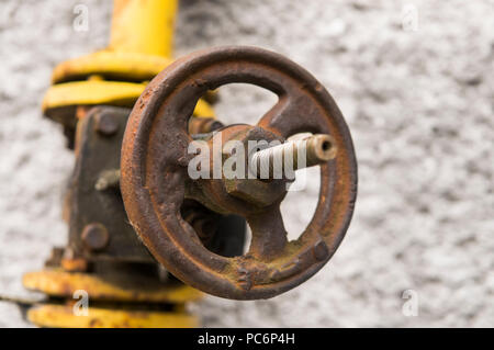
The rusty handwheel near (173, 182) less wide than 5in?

No.

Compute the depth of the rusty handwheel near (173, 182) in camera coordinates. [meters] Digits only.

0.602

